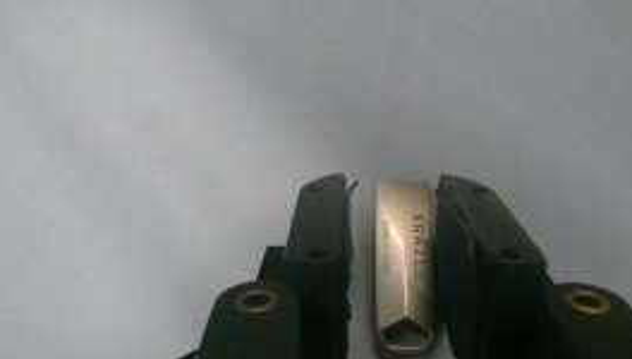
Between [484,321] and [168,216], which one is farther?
[168,216]

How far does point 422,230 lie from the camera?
3.75 inches

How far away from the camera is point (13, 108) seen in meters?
0.139

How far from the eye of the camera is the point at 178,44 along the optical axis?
0.486 feet

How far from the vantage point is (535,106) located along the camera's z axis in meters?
0.129

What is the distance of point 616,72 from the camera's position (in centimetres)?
13.3

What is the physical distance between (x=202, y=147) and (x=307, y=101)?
0.094 ft

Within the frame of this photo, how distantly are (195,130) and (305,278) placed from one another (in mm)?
72

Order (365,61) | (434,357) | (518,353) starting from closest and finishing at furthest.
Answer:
(518,353) < (434,357) < (365,61)

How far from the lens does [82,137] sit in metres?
0.132

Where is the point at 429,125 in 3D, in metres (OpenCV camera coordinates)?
(0.028, -0.013, 0.128)

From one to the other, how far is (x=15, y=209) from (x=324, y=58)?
0.083 meters

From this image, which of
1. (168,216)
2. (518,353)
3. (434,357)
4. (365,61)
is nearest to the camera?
(518,353)

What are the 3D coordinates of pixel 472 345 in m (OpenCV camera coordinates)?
(0.023, 0.024, 0.072)

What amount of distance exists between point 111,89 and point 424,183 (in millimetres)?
87

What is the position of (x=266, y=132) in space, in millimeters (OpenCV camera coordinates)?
(-12, -11, 130)

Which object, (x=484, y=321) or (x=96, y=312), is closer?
(x=484, y=321)

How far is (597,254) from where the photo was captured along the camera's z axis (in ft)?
0.349

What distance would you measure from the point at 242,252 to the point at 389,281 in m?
0.036

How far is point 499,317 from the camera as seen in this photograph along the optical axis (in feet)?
0.225

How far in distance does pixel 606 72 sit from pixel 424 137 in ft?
0.176

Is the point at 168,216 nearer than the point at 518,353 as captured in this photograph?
No

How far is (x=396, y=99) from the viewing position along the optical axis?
13.3 cm
